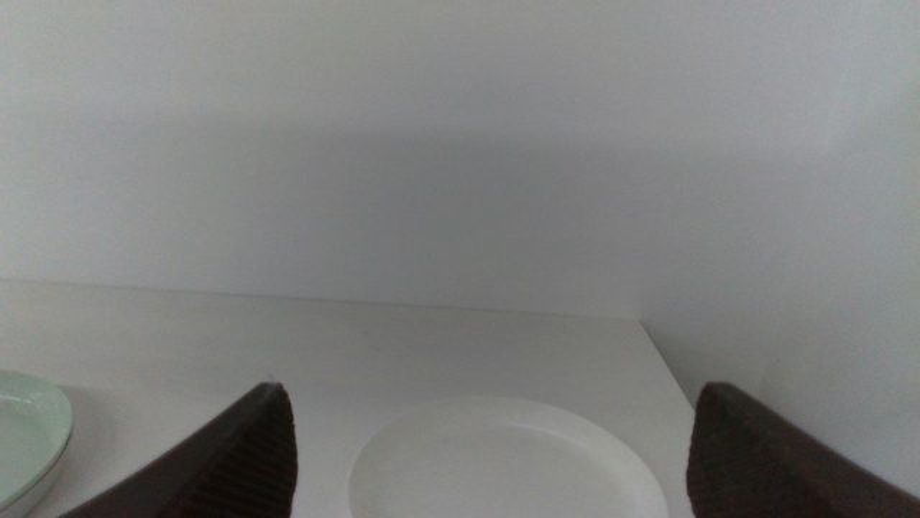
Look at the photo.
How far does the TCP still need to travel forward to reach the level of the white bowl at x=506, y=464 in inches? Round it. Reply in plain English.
That'd be 10 inches.
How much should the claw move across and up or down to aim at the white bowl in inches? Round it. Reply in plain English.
1 inch right and 8 inches down, roughly.
